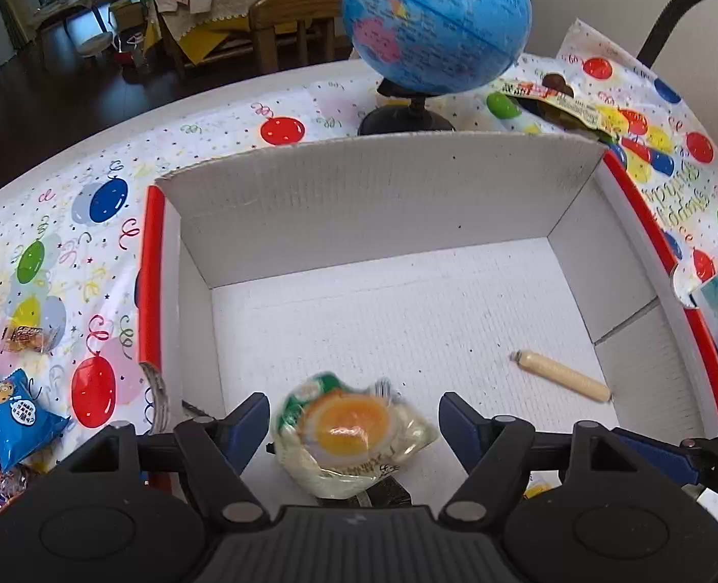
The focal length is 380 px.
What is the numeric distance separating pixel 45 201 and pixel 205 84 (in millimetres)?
1560

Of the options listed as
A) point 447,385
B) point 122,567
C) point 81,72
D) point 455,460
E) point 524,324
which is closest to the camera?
point 122,567

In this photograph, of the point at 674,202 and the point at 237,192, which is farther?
the point at 674,202

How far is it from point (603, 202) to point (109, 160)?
1.412 ft

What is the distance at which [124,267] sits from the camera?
0.822 feet

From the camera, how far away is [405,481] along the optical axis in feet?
0.656

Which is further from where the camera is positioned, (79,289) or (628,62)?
(628,62)

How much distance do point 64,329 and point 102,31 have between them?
3160 millimetres

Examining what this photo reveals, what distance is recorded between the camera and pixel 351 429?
0.131 m

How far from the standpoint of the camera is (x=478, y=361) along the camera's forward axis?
0.781 feet

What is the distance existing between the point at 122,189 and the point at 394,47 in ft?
0.845

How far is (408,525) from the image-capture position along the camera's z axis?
0.055 metres

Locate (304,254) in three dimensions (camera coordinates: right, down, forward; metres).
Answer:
(-0.035, -0.024, 0.243)

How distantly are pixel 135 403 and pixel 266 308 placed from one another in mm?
108

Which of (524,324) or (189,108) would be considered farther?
(189,108)

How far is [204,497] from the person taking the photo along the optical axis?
61 mm

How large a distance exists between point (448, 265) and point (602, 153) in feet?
0.456

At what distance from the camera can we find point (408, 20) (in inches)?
7.08

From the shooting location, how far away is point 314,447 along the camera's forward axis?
129 mm

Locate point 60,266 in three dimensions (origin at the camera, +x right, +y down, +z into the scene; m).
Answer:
(-0.252, -0.025, 0.250)

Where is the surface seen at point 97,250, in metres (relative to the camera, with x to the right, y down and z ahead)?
(-0.214, -0.036, 0.259)

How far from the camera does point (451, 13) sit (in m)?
0.170

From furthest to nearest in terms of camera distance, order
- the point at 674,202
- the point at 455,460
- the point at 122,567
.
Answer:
1. the point at 674,202
2. the point at 455,460
3. the point at 122,567
